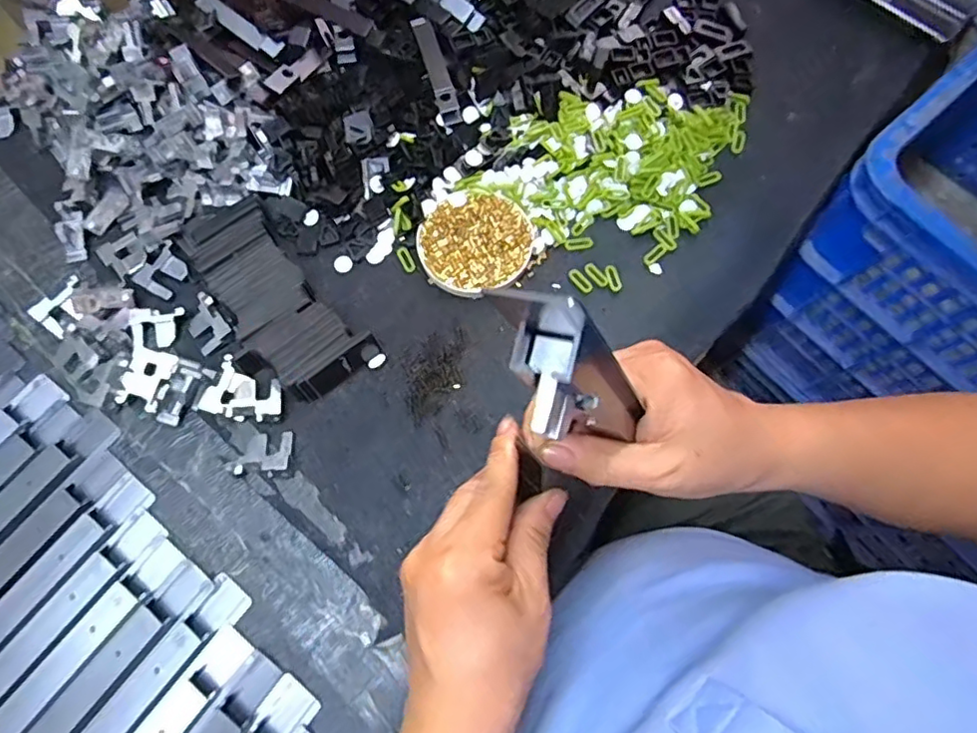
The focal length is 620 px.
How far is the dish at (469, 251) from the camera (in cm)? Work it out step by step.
Edges: (416, 245), (535, 245)
Actual size ~ 8.1 cm
Size in the image = 535 - 416 = 119 px
Depth = focal length * actual size / size in the image = 620 * 8.1 / 119 = 42.2 cm
